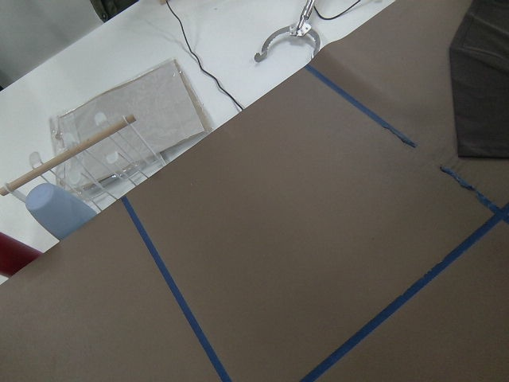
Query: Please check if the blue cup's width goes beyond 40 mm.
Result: Yes.
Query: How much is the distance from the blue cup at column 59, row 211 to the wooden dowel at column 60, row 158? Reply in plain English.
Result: Around 87 mm, point to point.
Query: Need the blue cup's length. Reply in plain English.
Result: It comes to about 95 mm.
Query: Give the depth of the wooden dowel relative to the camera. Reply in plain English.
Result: It's 615 mm away.
